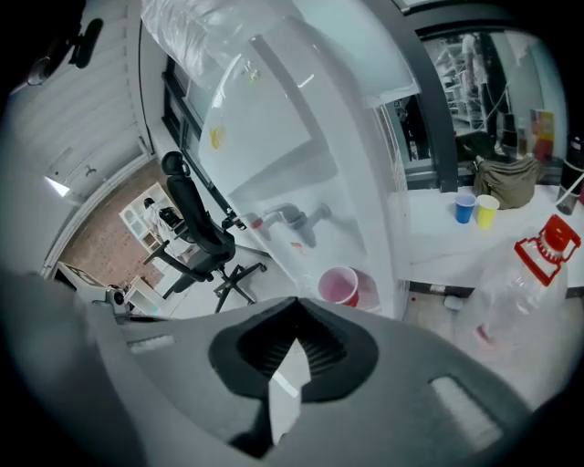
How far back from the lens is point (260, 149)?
Around 5.0 inches.
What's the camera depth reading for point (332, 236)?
Around 8.4 inches.
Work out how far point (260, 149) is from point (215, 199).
Around 98.8 inches.
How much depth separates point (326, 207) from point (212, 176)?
Around 2.8 inches.
